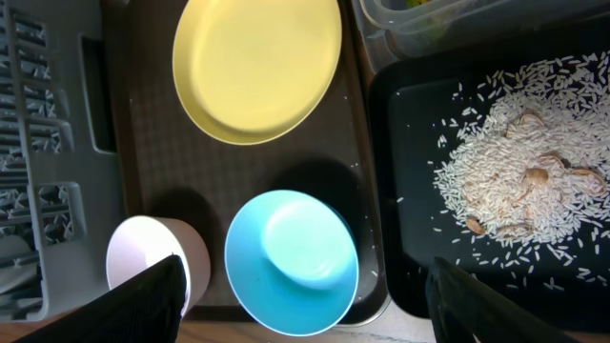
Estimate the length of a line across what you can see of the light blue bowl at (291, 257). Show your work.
Actual span ≈ 11.5 cm
Edge pixels: (226, 263), (357, 263)
Apparent span = 357 - 226 = 131 px
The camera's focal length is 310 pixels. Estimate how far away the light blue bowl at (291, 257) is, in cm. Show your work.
Depth = focal length × actual span / apparent span = 310 × 11.5 / 131 = 27.2 cm
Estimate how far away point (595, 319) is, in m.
0.211
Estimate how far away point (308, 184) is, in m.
0.293
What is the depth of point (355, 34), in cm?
27.3
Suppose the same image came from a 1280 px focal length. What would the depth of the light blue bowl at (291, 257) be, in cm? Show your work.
Depth = focal length × actual span / apparent span = 1280 × 11.5 / 131 = 112.4 cm
